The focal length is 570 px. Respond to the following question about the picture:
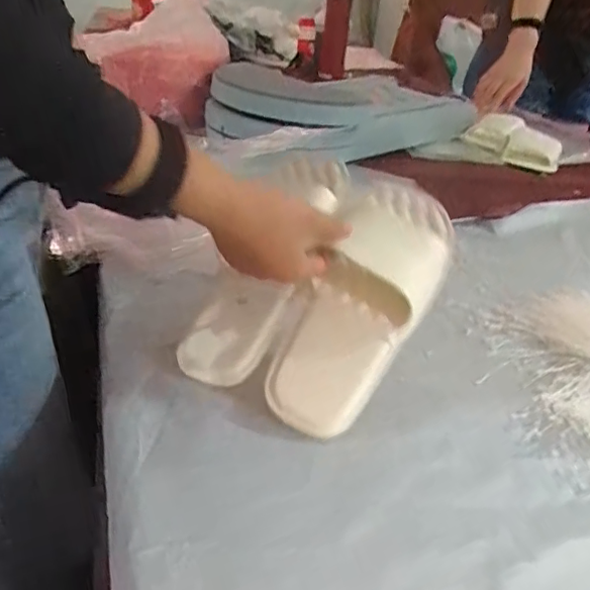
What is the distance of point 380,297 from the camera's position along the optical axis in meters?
0.46

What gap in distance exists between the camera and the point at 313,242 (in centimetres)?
42.3

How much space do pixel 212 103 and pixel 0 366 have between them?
0.69 metres

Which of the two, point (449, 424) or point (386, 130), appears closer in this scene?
point (449, 424)

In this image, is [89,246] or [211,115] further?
[211,115]

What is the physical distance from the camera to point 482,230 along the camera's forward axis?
79.6 centimetres

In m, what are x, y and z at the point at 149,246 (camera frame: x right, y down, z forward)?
(-0.166, -0.056, 0.655)

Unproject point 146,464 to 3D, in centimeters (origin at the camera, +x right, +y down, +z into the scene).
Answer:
(-10.6, 12.1, 41.0)

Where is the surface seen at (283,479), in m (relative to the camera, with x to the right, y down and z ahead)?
(-0.008, 0.128, 0.400)

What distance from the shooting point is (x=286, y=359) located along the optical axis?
46.1 cm

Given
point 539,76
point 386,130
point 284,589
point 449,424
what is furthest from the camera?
point 539,76

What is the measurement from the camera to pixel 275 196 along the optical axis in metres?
0.37

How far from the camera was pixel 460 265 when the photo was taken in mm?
701

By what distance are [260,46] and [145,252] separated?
4.428 feet

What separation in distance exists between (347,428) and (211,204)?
20.2cm

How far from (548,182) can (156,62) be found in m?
0.70

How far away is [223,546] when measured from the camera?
1.168 ft

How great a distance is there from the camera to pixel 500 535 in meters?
0.38

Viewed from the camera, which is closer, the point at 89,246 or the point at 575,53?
the point at 89,246

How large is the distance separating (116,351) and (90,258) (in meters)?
0.18

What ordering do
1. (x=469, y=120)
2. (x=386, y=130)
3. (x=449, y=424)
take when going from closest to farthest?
(x=449, y=424) → (x=386, y=130) → (x=469, y=120)

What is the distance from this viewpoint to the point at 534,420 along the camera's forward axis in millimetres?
473

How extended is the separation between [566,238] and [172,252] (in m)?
0.55
